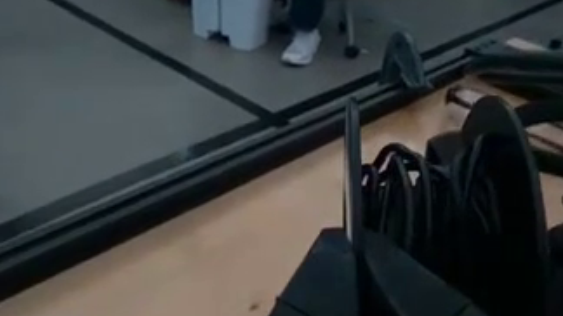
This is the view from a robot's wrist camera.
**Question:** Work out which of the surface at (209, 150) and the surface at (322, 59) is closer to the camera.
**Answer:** The surface at (209, 150).

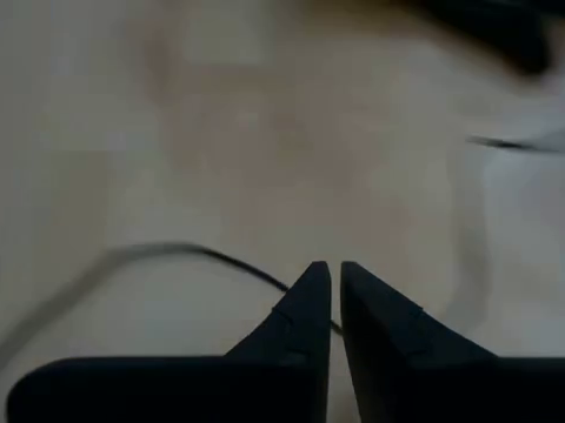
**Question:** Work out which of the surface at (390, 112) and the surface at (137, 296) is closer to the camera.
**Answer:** The surface at (137, 296).

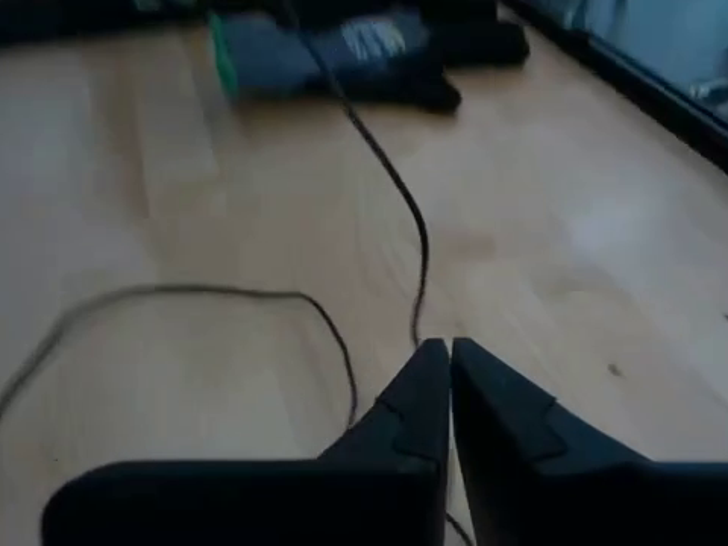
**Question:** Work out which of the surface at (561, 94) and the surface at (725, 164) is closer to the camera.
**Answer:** The surface at (725, 164).

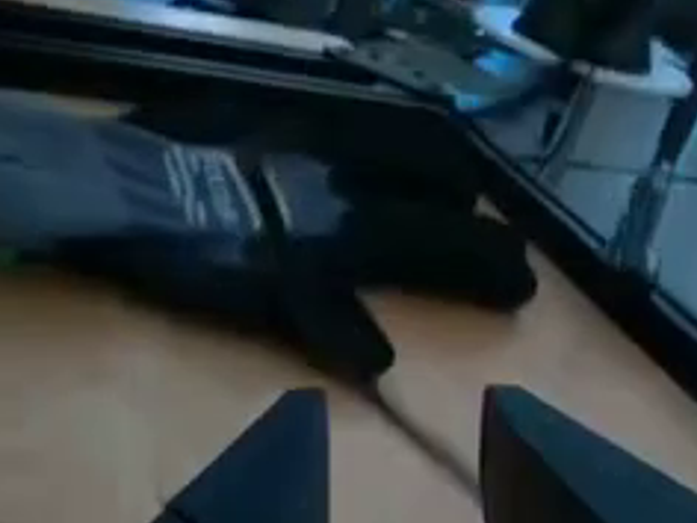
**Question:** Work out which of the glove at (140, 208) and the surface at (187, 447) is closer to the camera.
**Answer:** The surface at (187, 447).

